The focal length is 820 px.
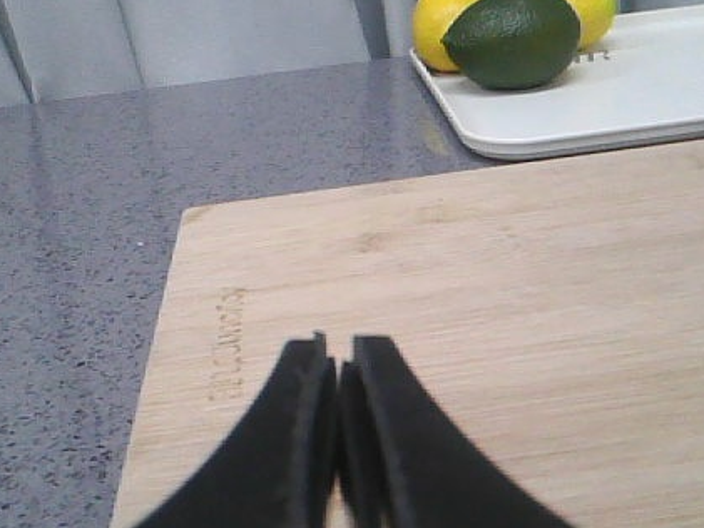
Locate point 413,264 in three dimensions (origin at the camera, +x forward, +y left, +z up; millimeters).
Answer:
(303, -23, 0)

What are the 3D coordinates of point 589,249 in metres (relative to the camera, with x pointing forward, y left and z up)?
(0.302, -0.086, 0.005)

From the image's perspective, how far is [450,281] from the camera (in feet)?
0.950

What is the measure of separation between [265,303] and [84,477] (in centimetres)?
8.0

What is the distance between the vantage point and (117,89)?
64.3 centimetres

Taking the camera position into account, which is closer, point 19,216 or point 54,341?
point 54,341

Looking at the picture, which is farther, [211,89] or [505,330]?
[211,89]

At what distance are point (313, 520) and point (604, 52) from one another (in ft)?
1.883

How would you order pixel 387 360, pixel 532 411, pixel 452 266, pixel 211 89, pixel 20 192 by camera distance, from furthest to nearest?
pixel 211 89 → pixel 20 192 → pixel 452 266 → pixel 532 411 → pixel 387 360

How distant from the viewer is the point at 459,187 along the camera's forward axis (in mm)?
365

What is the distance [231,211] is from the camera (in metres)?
0.364

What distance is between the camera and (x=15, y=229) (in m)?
0.418

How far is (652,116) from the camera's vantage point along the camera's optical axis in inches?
18.14

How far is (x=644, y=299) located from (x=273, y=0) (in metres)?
0.450

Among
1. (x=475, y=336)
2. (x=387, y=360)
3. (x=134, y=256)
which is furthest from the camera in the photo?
(x=134, y=256)

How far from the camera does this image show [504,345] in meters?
0.252

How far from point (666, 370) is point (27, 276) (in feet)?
0.878

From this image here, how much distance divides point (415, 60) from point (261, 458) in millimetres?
531

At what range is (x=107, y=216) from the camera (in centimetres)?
42.0

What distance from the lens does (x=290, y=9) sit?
2.087ft

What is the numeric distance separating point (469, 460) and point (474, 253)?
0.753 feet

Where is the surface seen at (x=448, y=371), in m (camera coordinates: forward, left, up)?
(0.242, -0.028, -0.031)

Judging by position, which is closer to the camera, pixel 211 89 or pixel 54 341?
pixel 54 341
